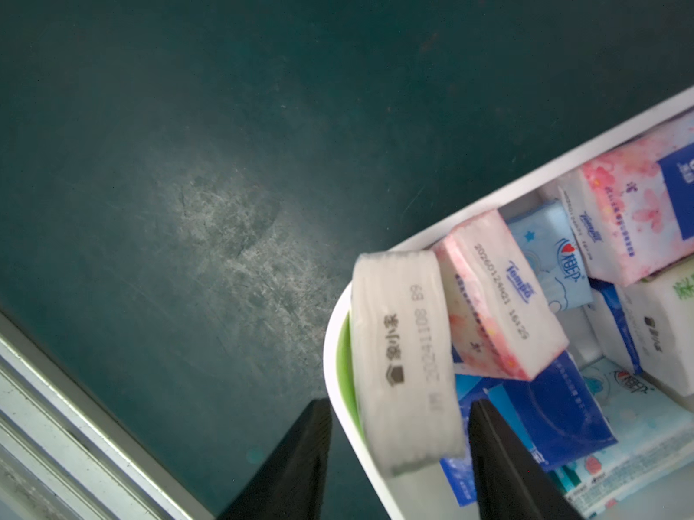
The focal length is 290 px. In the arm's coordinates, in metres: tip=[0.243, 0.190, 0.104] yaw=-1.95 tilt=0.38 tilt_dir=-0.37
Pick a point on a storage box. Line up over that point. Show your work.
Storage box: pixel (332, 355)
Where the gripper would land: (403, 424)
Gap right in the picture ≈ -0.027 m
Gap up in the picture ≈ 0.015 m
Picture right, in the arm's axes = (cos(yaw), sin(yaw)) = (cos(-1.95), sin(-1.95)) = (-0.370, -0.929)
Picture up, in the arm's axes = (-sin(yaw), cos(yaw)) = (0.929, -0.370)
Move = gap right × picture right + gap up × picture up = -0.027 × (-0.370, -0.929) + 0.015 × (0.929, -0.370) = (0.024, 0.020) m
Target = tip + move = (0.243, 0.190) + (0.024, 0.020) = (0.267, 0.210) m
Distance to move = √(0.024² + 0.020²) = 0.031 m
Lined up before the move (within 0.02 m)? 0.031 ≥ 0.02, so no
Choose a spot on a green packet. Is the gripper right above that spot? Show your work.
Green packet: pixel (399, 355)
Where the gripper would land: (403, 424)
Gap right in the picture ≈ -0.001 m
Gap up in the picture ≈ 0.025 m
Picture right, in the arm's axes = (cos(yaw), sin(yaw)) = (cos(-1.95), sin(-1.95)) = (-0.370, -0.929)
Picture up, in the arm's axes = (-sin(yaw), cos(yaw)) = (0.929, -0.370)
Move = gap right × picture right + gap up × picture up = -0.001 × (-0.370, -0.929) + 0.025 × (0.929, -0.370) = (0.024, -0.008) m
Target = tip + move = (0.243, 0.190) + (0.024, -0.008) = (0.267, 0.182) m
Distance to move = √(0.024² + (-0.008)²) = 0.025 m
Lined up (within 0.02 m)? 0.025 ≥ 0.02, so no
